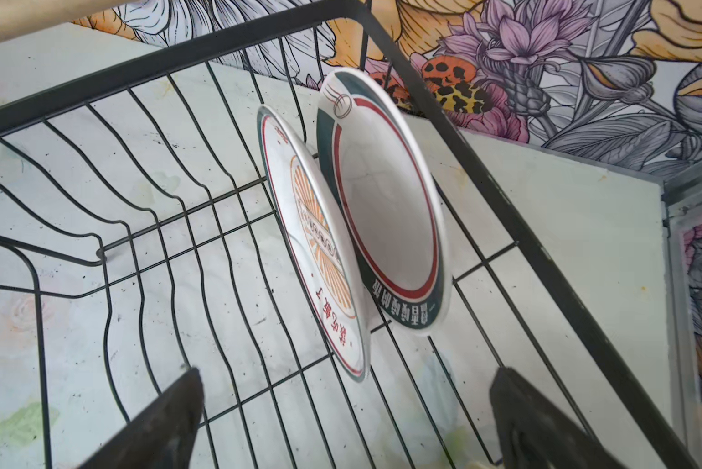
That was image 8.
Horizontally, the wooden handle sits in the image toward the left.
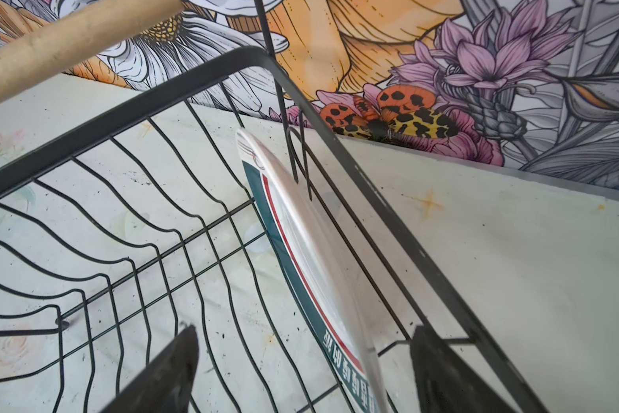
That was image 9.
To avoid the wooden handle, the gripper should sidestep right.
